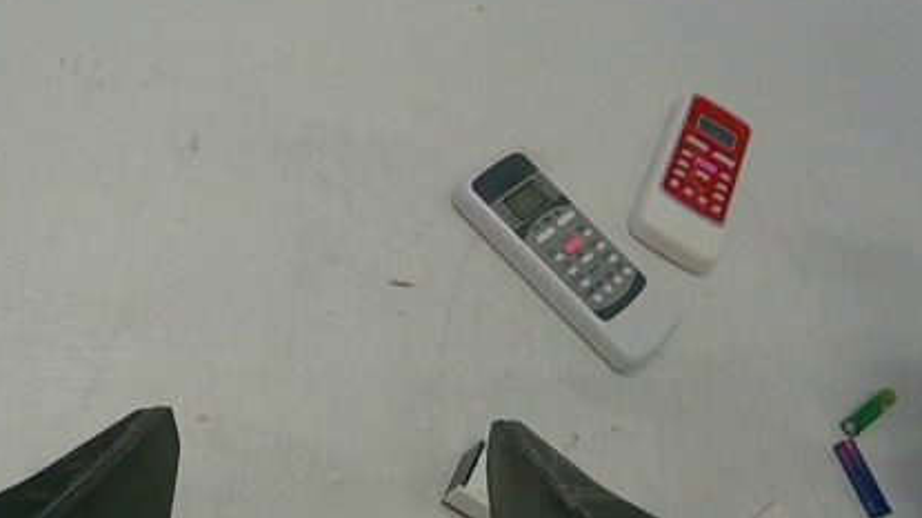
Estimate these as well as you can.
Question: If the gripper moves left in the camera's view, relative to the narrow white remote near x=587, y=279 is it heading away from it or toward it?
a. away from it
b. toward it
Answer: a. away from it

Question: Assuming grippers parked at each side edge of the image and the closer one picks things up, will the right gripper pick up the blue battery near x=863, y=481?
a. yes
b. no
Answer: a. yes

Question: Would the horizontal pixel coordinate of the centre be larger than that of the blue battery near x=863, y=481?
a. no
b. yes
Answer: a. no

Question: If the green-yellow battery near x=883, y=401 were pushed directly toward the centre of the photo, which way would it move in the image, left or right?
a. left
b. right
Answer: a. left

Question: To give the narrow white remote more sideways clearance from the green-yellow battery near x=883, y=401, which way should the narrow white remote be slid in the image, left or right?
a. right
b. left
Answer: b. left

